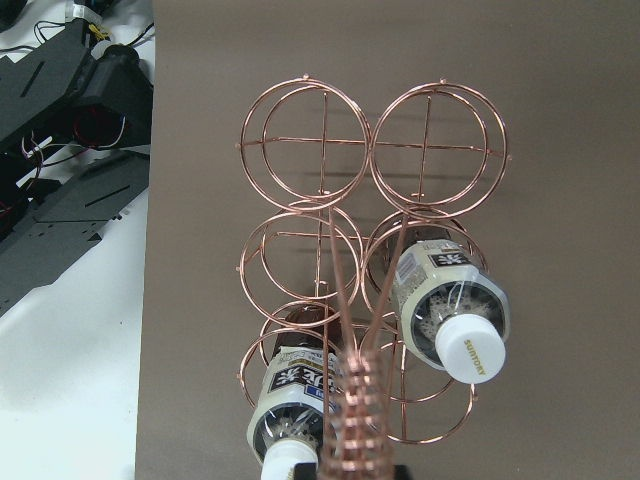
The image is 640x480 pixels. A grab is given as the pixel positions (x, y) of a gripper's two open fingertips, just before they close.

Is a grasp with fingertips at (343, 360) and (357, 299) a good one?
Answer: Yes

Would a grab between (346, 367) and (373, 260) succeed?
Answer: Yes

